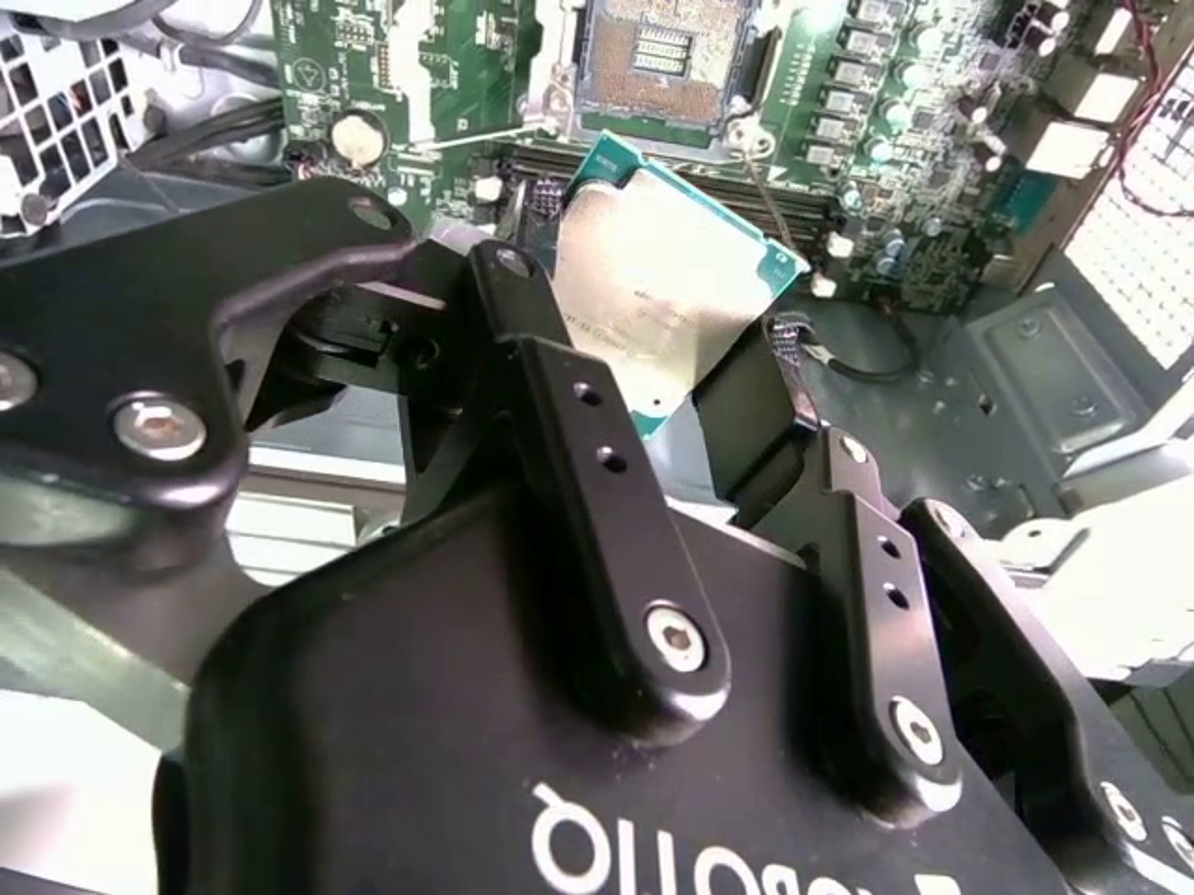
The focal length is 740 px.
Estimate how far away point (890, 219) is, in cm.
31.4
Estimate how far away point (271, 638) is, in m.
0.058
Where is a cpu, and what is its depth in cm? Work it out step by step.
Location: (663, 280)
Opposite edges: (565, 199), (727, 350)
Apparent size = sqrt((727 - 565)^2 + (350 - 199)^2) = 221 px
True size: about 4.6 cm
Depth = focal length * true size / apparent size = 740 * 4.6 / 221 = 15.4 cm
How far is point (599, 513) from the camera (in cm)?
7.6
